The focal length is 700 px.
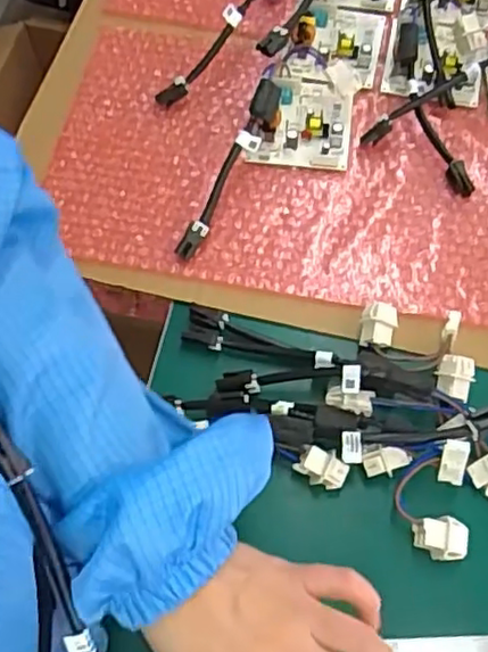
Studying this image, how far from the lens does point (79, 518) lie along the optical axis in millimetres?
322

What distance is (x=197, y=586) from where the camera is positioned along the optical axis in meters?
0.323

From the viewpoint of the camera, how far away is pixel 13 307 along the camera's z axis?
0.323 metres

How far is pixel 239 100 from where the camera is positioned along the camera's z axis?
23.78 inches

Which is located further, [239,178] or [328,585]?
[239,178]

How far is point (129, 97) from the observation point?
1.997 ft

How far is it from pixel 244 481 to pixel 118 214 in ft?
0.990

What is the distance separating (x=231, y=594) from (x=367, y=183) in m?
0.357

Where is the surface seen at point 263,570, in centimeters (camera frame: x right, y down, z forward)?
(1.0, 11.9, 34.5)

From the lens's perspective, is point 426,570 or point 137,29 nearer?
point 426,570

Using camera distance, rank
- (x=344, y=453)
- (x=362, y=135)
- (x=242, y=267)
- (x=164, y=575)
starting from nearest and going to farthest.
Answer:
(x=164, y=575), (x=344, y=453), (x=242, y=267), (x=362, y=135)

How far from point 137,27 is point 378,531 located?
483 mm

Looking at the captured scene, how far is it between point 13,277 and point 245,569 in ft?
0.578

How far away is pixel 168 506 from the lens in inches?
12.04

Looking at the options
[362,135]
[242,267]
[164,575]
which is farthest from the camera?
[362,135]

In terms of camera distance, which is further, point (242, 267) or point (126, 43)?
point (126, 43)

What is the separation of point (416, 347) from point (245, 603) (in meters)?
0.249

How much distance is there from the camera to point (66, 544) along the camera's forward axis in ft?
1.071

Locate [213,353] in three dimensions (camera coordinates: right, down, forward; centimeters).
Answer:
(-2.2, 2.0, 51.7)

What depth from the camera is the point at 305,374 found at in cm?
48.6

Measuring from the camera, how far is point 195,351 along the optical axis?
20.46 inches

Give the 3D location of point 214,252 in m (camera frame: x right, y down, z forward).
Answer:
(-0.023, -0.057, 0.544)

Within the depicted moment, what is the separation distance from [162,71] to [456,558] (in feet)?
1.496
